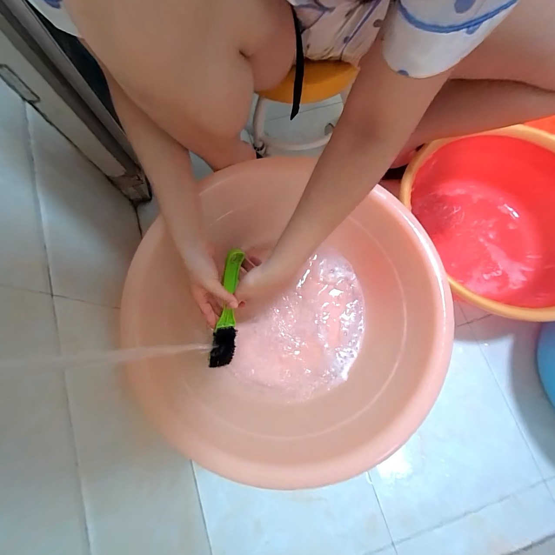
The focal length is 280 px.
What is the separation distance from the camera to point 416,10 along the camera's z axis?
0.177 m

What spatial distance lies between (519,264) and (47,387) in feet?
2.677

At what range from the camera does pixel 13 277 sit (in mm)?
266

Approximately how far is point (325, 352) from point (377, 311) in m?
0.128

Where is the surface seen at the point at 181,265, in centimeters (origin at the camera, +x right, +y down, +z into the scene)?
(-16.6, -2.0, 47.5)

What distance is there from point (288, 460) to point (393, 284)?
0.322 metres

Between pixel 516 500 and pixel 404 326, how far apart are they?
38.3 centimetres

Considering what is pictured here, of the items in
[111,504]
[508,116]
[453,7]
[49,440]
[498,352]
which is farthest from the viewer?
[498,352]

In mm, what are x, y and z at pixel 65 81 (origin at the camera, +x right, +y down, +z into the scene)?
(-280, -259, 363)

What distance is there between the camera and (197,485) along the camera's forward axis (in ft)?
1.589

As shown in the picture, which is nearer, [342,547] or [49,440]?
[49,440]

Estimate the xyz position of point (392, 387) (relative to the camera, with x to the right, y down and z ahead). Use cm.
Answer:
(17.4, 16.5, 41.4)

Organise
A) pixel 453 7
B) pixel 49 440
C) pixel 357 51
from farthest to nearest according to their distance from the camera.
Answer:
pixel 357 51, pixel 49 440, pixel 453 7

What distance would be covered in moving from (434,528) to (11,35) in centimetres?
90.5

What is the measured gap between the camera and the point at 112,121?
0.448 meters

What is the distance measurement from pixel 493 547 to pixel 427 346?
40.0 centimetres

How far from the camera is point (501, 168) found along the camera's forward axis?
1.860 feet

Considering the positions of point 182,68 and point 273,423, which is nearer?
point 182,68

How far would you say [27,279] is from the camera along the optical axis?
0.279m

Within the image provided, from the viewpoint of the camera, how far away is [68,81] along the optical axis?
36.6cm

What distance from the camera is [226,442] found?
1.279 ft

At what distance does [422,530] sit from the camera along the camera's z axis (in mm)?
474
